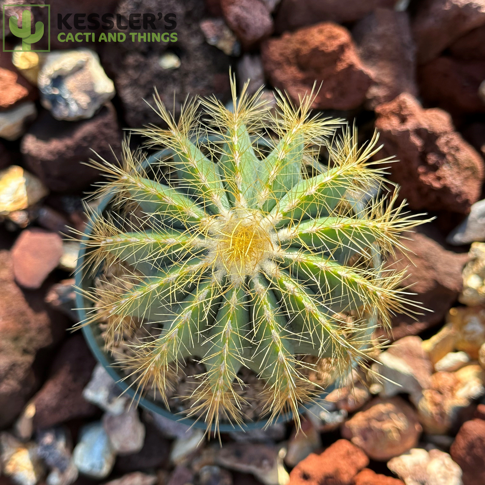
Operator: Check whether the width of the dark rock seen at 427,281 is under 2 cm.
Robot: No.
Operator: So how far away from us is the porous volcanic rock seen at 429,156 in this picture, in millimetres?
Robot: 205 mm.
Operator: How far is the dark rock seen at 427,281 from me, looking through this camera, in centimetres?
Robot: 21.3 cm.
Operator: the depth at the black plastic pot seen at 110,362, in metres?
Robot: 0.195 m.
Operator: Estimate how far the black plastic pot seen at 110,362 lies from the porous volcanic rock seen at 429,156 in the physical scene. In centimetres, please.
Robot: 15.3 cm.
